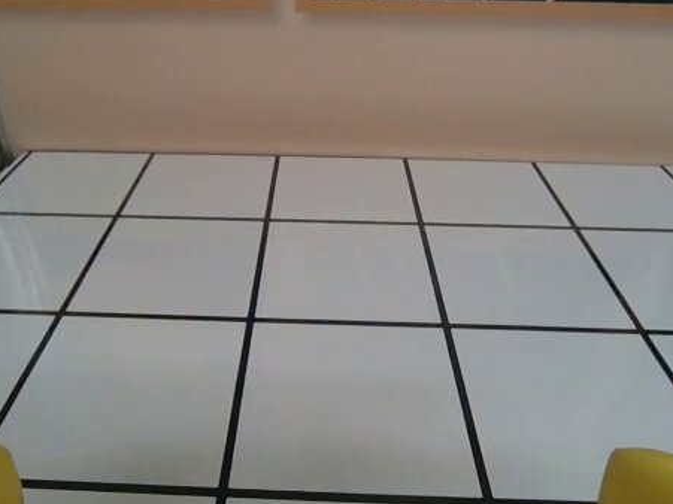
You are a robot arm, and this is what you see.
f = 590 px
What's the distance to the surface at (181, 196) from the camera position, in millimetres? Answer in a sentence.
The camera sees the surface at (181, 196) at a depth of 409 mm.
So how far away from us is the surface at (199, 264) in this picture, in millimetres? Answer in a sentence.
The z-distance from the camera to the surface at (199, 264) is 341 mm.
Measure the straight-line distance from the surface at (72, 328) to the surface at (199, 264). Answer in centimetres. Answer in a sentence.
The actual distance between the surface at (72, 328) and the surface at (199, 264) is close to 8.1 cm.
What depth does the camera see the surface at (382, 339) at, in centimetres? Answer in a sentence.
The distance from the camera to the surface at (382, 339) is 29.4 cm.
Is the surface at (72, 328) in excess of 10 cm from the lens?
Yes.
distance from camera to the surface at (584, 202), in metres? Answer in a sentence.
In camera coordinates, the surface at (584, 202) has a depth of 0.422 m.
